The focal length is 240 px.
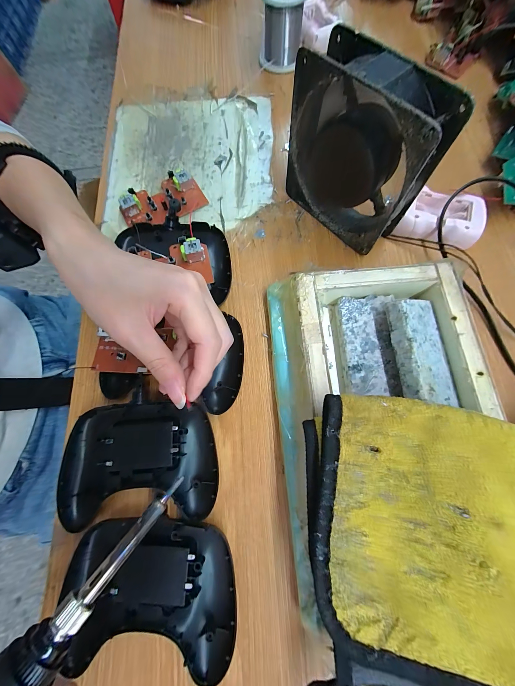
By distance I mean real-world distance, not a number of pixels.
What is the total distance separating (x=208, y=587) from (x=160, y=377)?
167 millimetres

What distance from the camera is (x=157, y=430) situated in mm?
206

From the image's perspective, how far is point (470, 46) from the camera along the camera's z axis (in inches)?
13.01

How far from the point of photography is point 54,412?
11.17 inches

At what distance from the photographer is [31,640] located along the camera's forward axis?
0.095 m

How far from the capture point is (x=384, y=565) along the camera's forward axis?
14.3 cm

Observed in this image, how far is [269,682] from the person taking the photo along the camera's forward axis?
0.172 m

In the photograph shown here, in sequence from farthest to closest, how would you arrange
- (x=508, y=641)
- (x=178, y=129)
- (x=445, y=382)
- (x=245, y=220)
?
(x=178, y=129)
(x=245, y=220)
(x=445, y=382)
(x=508, y=641)

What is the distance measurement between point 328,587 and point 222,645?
0.336ft

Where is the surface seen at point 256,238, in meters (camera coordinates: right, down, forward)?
(-0.001, -0.115, 0.268)

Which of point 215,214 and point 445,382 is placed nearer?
point 445,382

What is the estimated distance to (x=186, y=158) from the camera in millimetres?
298

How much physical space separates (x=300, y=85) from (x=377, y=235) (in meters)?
0.132

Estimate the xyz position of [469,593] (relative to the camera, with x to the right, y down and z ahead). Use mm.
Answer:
(113, 133, 130)

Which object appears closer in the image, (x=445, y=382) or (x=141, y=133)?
(x=445, y=382)

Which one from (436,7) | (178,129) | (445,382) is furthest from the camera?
(436,7)

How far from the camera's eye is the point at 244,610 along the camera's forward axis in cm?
18.3

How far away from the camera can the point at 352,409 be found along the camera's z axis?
0.504 ft

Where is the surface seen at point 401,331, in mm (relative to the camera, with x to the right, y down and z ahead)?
(110, -9, 187)

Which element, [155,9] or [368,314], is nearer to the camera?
[368,314]

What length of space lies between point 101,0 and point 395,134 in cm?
261.6

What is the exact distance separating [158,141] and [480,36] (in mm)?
449

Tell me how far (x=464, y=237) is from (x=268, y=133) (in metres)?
0.255
